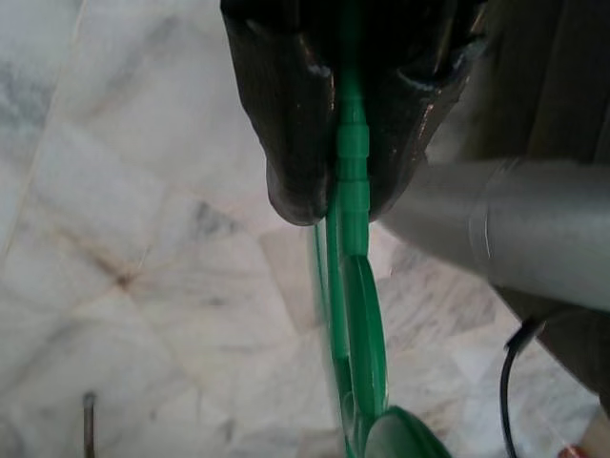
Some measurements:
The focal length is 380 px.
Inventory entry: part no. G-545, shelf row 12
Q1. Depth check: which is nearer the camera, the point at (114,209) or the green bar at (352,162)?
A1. The green bar at (352,162), it seems.

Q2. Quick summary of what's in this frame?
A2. A dark gripper holds a green plastic object above a pale marbled tile floor, with a grey metallic tube and a black cable on the right.

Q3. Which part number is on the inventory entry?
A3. G-545

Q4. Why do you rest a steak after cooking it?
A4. Resting lets the juices settle back into the meat so fewer run out when it's cut.

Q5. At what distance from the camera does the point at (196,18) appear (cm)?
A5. Maybe 64 cm.

